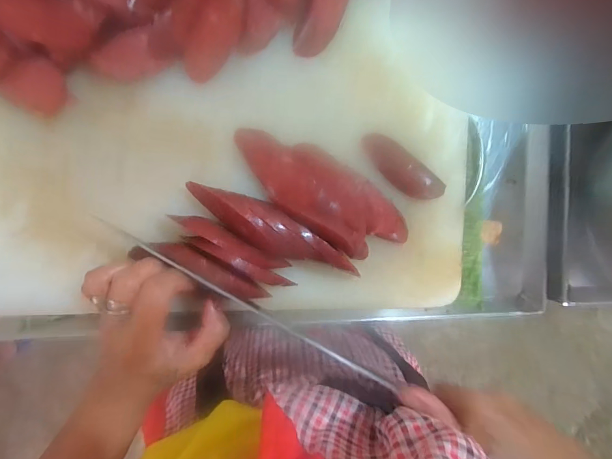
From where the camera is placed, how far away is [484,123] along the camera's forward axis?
0.382m

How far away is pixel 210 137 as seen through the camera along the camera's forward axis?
32.0 centimetres

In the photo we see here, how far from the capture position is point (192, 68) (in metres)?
0.305

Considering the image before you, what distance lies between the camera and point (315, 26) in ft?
1.051

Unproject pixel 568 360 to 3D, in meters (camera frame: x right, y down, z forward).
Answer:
(1.031, 0.515, 1.479)

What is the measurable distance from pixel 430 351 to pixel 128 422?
3.985ft

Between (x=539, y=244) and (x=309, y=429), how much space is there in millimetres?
311

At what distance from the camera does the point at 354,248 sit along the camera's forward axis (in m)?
0.317

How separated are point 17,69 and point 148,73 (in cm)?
9.6

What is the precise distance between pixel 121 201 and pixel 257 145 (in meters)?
0.123

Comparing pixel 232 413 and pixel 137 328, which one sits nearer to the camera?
pixel 137 328

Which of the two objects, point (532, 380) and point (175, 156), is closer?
point (175, 156)

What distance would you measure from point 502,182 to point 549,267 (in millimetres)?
101

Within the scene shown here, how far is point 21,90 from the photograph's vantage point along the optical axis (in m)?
0.282

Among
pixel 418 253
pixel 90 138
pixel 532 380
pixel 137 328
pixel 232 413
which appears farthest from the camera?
pixel 532 380

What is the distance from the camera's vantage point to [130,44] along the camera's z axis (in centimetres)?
28.7

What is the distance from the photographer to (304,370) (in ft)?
1.125

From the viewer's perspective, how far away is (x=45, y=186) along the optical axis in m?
0.293

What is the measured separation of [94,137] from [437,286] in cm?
33.6

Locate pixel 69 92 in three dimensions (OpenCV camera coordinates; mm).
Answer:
(-191, -110, 291)

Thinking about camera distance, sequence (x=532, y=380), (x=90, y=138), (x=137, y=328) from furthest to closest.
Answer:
1. (x=532, y=380)
2. (x=90, y=138)
3. (x=137, y=328)

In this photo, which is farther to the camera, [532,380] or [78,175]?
[532,380]

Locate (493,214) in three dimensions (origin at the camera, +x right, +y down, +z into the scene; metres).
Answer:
(0.199, -0.016, 0.396)
